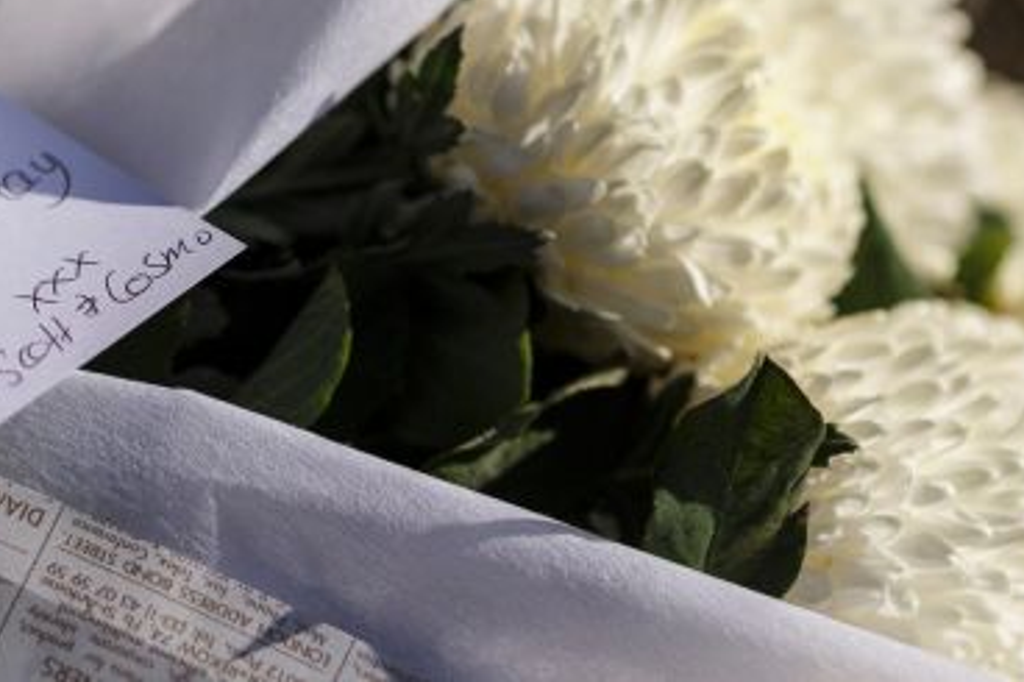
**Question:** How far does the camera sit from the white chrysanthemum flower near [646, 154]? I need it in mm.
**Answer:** approximately 582 millimeters

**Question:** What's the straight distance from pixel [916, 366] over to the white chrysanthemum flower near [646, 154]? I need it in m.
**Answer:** approximately 0.070 meters

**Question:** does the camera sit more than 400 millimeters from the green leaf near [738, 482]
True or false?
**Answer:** true

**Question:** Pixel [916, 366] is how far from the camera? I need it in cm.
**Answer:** approximately 58.4 centimeters

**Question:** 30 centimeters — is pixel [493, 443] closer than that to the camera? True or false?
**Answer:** false

